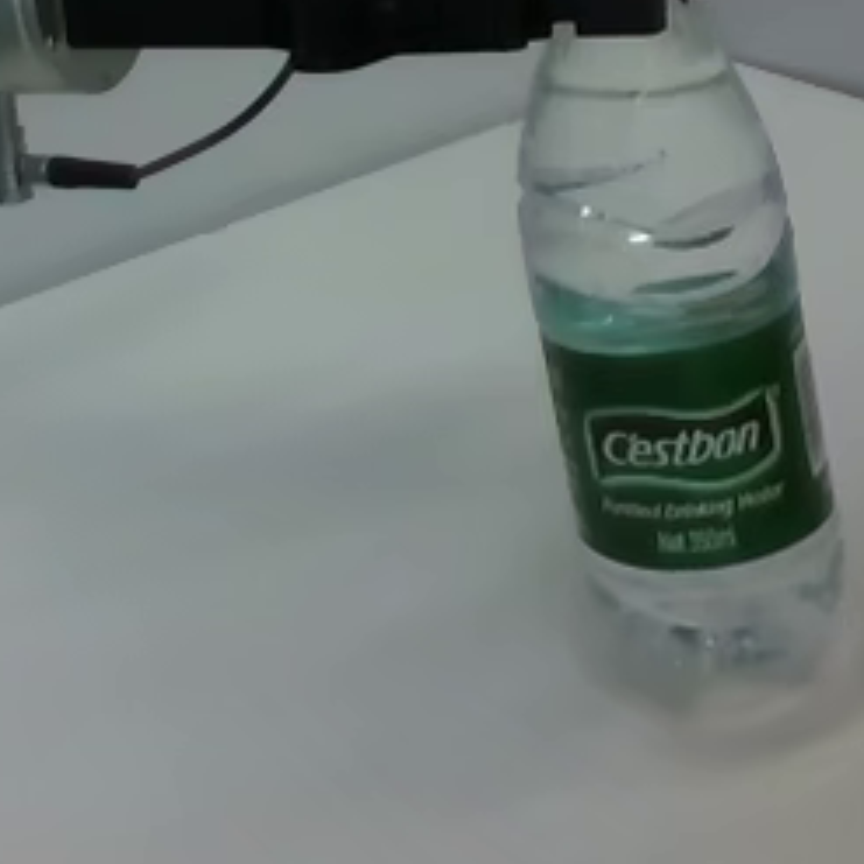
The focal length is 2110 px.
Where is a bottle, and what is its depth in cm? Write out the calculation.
Pixel: (659, 246)
Edges: (550, 375), (801, 329)
Size in pixels = √((801 − 550)² + (375 − 329)²) = 255 px
Actual size ≈ 5.5 cm
Distance from the camera = focal length × actual size / size in pixels = 2110 × 5.5 / 255 = 45.5 cm
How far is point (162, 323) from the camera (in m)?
0.86
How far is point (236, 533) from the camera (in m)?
0.67
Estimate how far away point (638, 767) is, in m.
0.50
